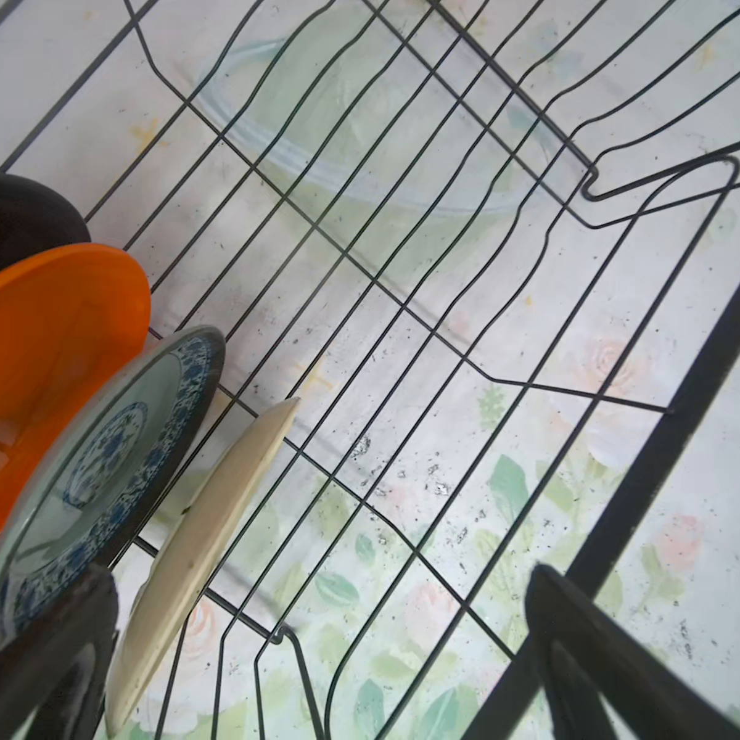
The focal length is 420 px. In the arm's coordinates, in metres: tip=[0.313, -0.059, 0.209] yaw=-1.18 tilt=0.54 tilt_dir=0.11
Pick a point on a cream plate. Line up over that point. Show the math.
Cream plate: pixel (208, 538)
Where the gripper would land: (272, 452)
Offset right in the picture ≈ -0.030 m
Offset up in the picture ≈ -0.005 m
Picture right, in the arm's axes = (cos(yaw), sin(yaw)) = (cos(-1.18), sin(-1.18)) = (0.381, -0.925)
Picture up, in the arm's axes = (-sin(yaw), cos(yaw)) = (0.925, 0.381)
Move = offset right · picture right + offset up · picture up = -0.030 · (0.381, -0.925) + (-0.005) · (0.925, 0.381) = (-0.016, 0.026) m
Target = tip + move = (0.313, -0.059) + (-0.016, 0.026) = (0.297, -0.033) m
Length of the move = √((-0.016)² + 0.026²) = 0.031 m
Lined up before the move (within 0.02 m)? 0.031 ≥ 0.02, so no
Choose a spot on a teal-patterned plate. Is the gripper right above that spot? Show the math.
Teal-patterned plate: pixel (112, 467)
Where the gripper would land: (272, 452)
Offset right in the picture ≈ -0.083 m
Offset up in the picture ≈ 0.007 m, after correcting for the viewing angle (in raw pixels, the point is below the landing spot)
Picture right, in the arm's axes = (cos(yaw), sin(yaw)) = (cos(-1.18), sin(-1.18)) = (0.381, -0.925)
Picture up, in the arm's axes = (-sin(yaw), cos(yaw)) = (0.925, 0.381)
Move = offset right · picture right + offset up · picture up = -0.083 · (0.381, -0.925) + 0.007 · (0.925, 0.381) = (-0.025, 0.079) m
Target = tip + move = (0.313, -0.059) + (-0.025, 0.079) = (0.288, 0.020) m
Length of the move = √((-0.025)² + 0.079²) = 0.083 m
Lined up (within 0.02 m)? 0.083 ≥ 0.02, so no
